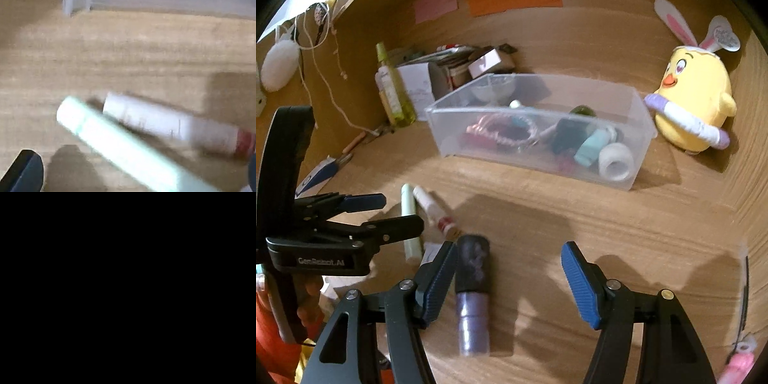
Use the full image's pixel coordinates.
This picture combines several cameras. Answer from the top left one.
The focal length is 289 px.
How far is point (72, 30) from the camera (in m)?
0.18
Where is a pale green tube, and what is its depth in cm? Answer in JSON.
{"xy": [156, 172], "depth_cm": 12.0}
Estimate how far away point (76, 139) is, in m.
0.14
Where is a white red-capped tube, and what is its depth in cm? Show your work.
Position in the image: (179, 125)
Endpoints: (179, 139), (187, 113)
Size in pixels = sqrt((187 - 179)**2 + (139 - 113)**2) = 27 px
Physical size ~ 1.4 cm
Distance from the camera = focal length * physical size / size in pixels = 289 * 1.4 / 27 = 15.0 cm
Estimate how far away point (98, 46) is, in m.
0.18
